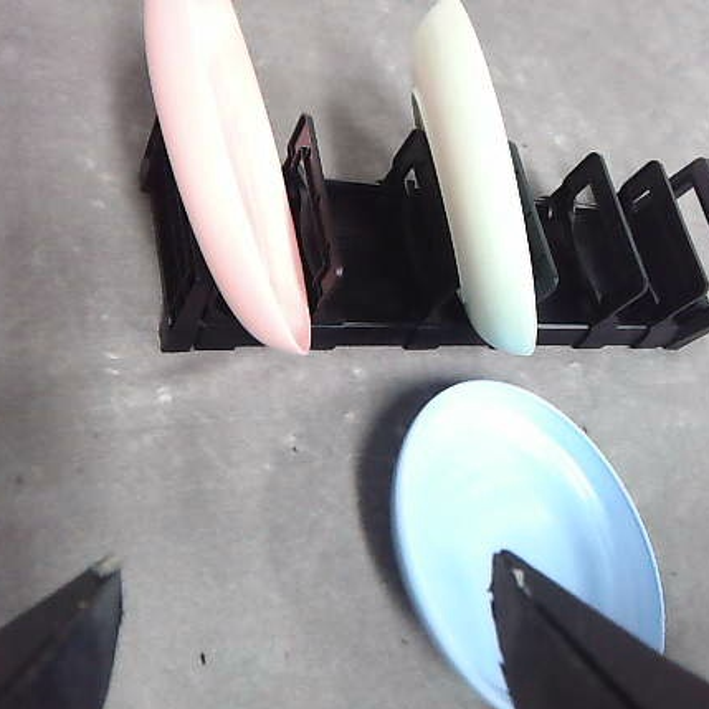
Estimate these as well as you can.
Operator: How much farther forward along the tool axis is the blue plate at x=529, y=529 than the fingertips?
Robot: 11.7 inches
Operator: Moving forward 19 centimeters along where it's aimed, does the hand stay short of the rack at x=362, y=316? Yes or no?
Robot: yes
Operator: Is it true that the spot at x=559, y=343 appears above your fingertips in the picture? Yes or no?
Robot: yes
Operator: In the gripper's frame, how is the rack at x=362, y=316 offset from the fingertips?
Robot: right by 1.3 inches, down by 1.7 inches, forward by 13.4 inches
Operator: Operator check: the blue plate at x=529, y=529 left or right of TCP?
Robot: right
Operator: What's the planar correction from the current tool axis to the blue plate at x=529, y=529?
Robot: right by 5.3 inches, down by 6.5 inches
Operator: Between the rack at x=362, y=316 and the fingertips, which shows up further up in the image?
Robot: the rack at x=362, y=316
